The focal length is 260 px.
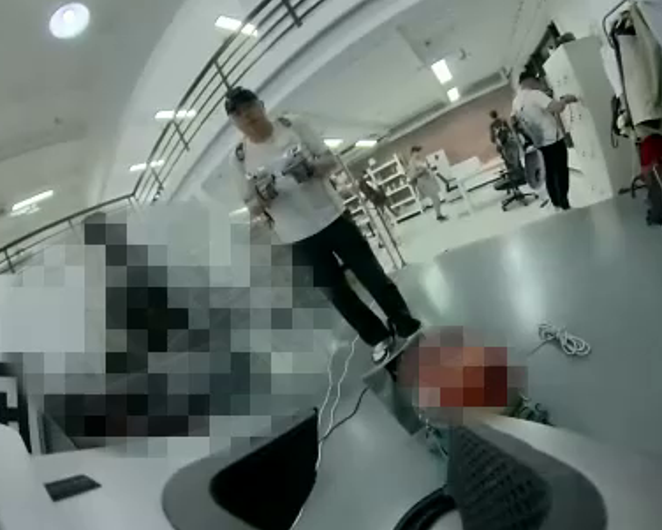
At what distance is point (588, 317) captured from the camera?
898 mm

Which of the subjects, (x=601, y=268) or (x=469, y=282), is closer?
(x=601, y=268)

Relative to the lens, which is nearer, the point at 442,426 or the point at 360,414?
the point at 442,426

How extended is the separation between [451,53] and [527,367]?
4.38 m

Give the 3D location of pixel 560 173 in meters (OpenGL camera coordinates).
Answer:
(2.460, 1.068, -2.197)

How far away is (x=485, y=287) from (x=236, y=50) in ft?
13.49

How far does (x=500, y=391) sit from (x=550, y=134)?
9.673 ft

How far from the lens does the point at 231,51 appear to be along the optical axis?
3.08m

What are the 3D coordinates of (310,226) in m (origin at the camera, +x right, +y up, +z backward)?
(-0.107, 0.201, -1.392)

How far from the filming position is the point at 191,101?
3.76 meters

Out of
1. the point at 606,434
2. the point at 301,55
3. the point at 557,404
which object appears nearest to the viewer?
the point at 606,434

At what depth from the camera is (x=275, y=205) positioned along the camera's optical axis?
1364mm

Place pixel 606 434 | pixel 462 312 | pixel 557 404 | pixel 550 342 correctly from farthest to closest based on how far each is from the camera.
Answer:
pixel 462 312 → pixel 550 342 → pixel 557 404 → pixel 606 434

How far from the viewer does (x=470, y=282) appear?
6.507ft

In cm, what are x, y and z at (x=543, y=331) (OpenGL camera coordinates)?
(102.7, -32.2, -102.4)

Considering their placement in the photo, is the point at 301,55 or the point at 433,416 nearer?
the point at 433,416

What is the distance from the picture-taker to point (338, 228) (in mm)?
1425

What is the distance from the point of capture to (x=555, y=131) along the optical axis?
6.694 feet

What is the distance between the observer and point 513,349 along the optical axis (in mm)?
1072

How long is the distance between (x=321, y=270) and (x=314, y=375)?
36.11 inches

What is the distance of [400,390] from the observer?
867 millimetres

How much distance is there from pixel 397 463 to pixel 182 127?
17.337 feet

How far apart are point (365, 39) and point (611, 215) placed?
2.88m
